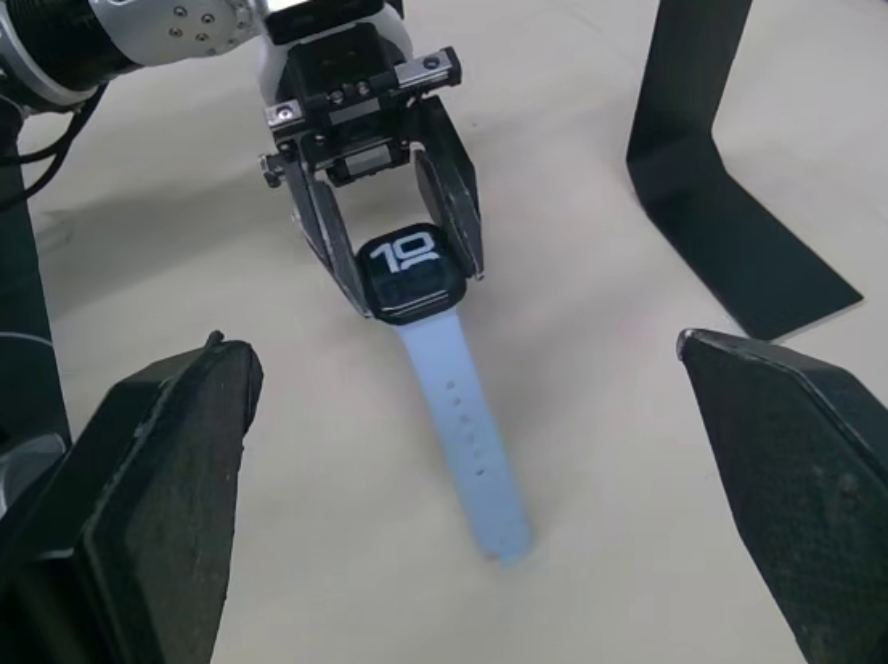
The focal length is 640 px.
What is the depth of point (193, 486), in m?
0.07
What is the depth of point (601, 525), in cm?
23.5
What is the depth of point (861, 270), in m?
0.29
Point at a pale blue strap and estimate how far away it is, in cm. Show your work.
Location: (434, 339)
Endpoints: (444, 447), (496, 428)
Apparent size = √((496 − 444)² + (447 − 428)²) = 55 px
Actual size ≈ 1.9 cm
Distance = focal length × actual size / apparent size = 640 × 1.9 / 55 = 22.1 cm
